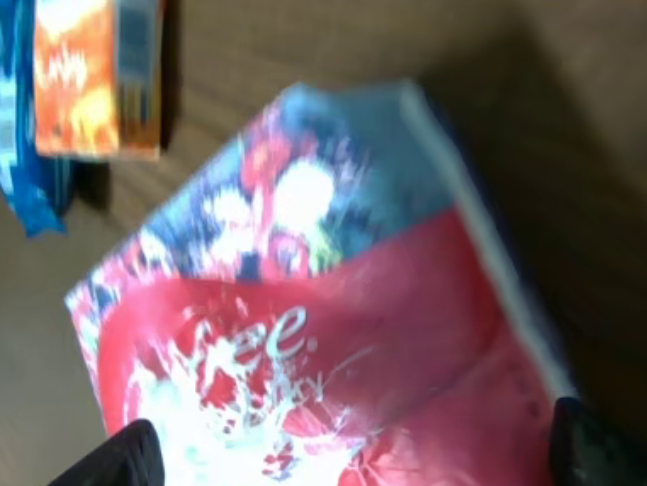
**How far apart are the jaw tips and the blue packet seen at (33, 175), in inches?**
7.8 inches

